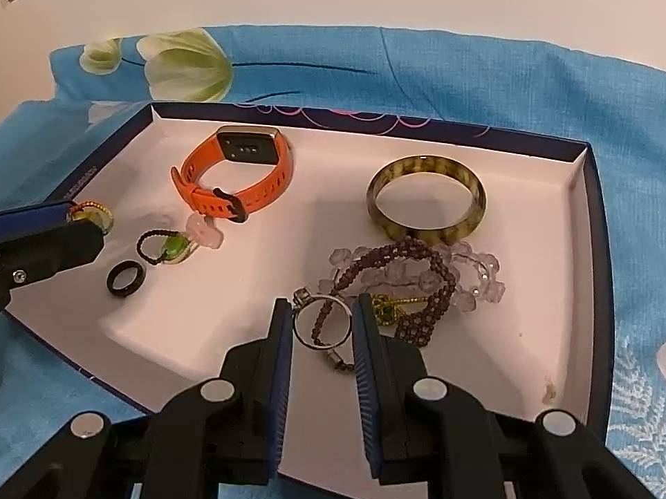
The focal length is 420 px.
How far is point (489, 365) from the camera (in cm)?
14.9
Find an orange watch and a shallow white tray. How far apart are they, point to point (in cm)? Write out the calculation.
Orange watch: pixel (253, 144), depth ≈ 25.6 cm
Shallow white tray: pixel (522, 354), depth ≈ 14.9 cm
Difference in the image plane ≈ 15.6 cm
Depth difference = 25.6 - 14.9 = 10.7 cm
Distance = sqrt(difference in the image plane^2 + depth difference^2) = sqrt(15.6^2 + 10.7^2) = 18.9 cm
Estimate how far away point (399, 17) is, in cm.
29.1
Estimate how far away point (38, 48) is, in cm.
51.5
